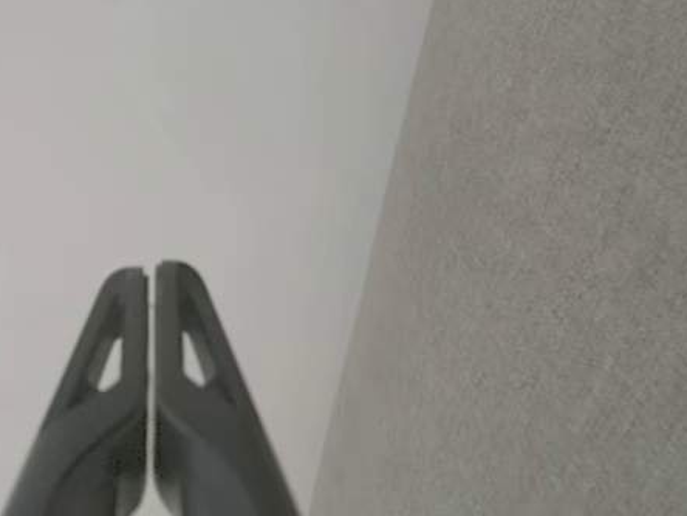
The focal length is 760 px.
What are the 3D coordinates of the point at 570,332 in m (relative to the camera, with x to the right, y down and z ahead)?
(0.068, 0.022, 0.269)

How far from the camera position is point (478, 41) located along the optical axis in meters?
0.34

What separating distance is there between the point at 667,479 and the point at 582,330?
48mm

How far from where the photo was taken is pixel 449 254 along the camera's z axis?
35.6 centimetres

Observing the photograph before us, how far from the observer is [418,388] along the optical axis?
38.9 centimetres

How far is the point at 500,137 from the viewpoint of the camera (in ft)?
1.03

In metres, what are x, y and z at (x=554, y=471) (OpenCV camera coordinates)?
(0.064, 0.067, 0.280)

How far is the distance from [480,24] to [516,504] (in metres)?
0.18

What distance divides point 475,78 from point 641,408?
0.15m

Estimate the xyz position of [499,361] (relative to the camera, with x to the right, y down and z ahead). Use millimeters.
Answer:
(55, 37, 313)

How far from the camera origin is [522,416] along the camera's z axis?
0.30 meters

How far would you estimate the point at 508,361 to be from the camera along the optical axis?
0.31 metres

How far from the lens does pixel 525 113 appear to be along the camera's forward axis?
29.7 centimetres

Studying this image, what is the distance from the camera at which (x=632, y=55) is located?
238mm

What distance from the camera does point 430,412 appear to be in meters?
0.37

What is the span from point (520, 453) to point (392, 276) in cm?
14.8
